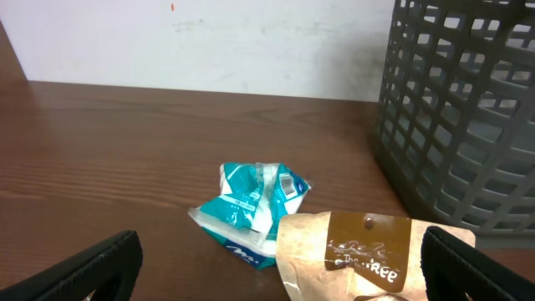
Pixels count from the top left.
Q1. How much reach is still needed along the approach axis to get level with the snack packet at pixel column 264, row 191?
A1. Approx. 15.5 centimetres

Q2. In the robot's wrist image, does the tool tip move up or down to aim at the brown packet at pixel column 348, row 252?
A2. Down

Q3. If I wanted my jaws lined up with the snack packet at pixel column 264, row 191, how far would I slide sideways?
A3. Left by 0.4 centimetres

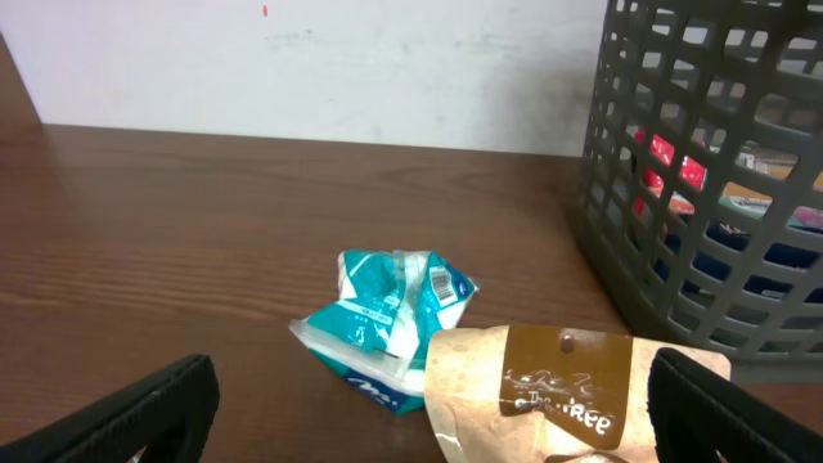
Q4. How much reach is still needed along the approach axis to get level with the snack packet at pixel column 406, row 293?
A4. Approx. 15.2 centimetres

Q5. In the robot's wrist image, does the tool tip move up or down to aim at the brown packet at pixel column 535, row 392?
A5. Down

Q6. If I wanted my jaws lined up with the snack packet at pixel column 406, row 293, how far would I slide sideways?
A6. Left by 0.4 centimetres

